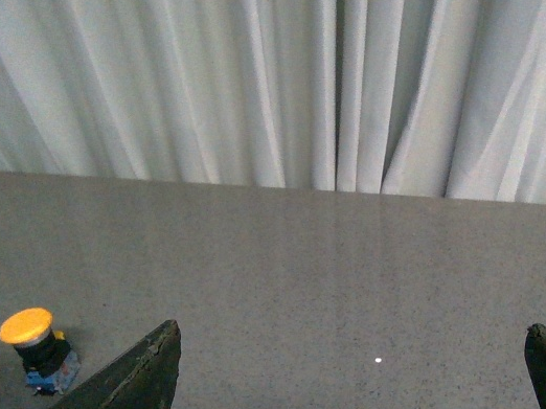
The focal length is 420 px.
[request] How far forward must the end effector still travel before its fingertips come level with the yellow button?
[reply] Approximately 17.2 centimetres.
[request] Compared with the jaws, is the yellow button on the left or the right?
[reply] Left.
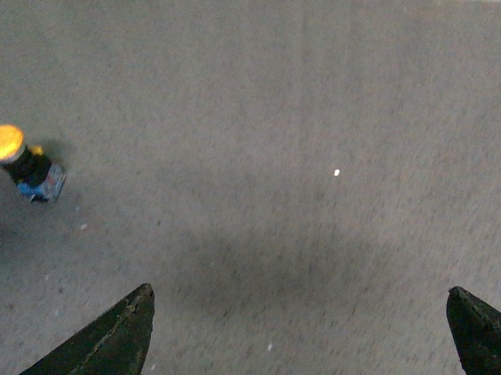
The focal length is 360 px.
[request] How far forward must the end effector still travel before its fingertips come level with the yellow button @ 3,137?
[reply] Approximately 20.4 centimetres.
[request] Compared with the jaws, is the yellow button @ 3,137 on the left or the right?
[reply] Left.
